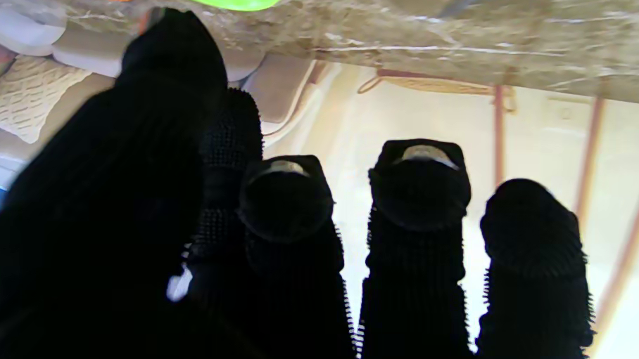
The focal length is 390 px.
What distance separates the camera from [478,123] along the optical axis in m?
0.485

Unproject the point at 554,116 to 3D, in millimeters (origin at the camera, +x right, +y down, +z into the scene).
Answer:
(276, -74, 466)

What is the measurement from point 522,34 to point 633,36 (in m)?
0.076

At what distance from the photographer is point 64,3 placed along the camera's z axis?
23.37 inches

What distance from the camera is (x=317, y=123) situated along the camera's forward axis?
519 mm

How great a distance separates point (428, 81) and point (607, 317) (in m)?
0.319

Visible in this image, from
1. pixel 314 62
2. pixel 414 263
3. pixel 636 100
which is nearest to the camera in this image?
pixel 414 263

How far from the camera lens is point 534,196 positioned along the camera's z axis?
103mm

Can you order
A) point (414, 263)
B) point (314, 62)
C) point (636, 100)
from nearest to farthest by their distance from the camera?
point (414, 263), point (636, 100), point (314, 62)

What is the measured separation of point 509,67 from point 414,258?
0.384 m

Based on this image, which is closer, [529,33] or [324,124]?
[529,33]

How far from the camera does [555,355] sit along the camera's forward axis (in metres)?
0.096

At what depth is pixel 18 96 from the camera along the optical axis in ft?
2.306

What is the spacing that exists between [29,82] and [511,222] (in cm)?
89.6

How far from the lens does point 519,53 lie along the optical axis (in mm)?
381

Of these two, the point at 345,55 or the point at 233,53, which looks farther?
the point at 233,53

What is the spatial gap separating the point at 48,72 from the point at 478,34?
780 millimetres

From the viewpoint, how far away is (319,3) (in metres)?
0.375

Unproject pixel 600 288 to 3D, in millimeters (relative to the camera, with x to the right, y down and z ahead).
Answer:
(287, 112, 413)

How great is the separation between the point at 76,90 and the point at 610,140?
84.1 centimetres

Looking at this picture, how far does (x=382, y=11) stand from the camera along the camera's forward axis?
0.358 m

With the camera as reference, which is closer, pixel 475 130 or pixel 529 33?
pixel 529 33

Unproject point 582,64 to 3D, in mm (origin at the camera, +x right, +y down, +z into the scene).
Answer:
(248, -110, 374)
